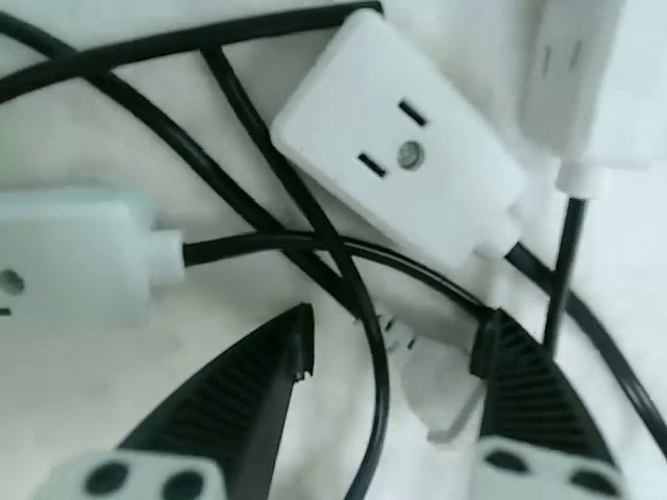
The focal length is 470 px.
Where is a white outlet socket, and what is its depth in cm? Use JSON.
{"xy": [401, 151], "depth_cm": 9.2}
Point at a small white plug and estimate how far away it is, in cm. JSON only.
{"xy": [436, 383], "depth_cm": 12.4}
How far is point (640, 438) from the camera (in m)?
0.139
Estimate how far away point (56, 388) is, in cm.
12.0
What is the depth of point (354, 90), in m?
0.085
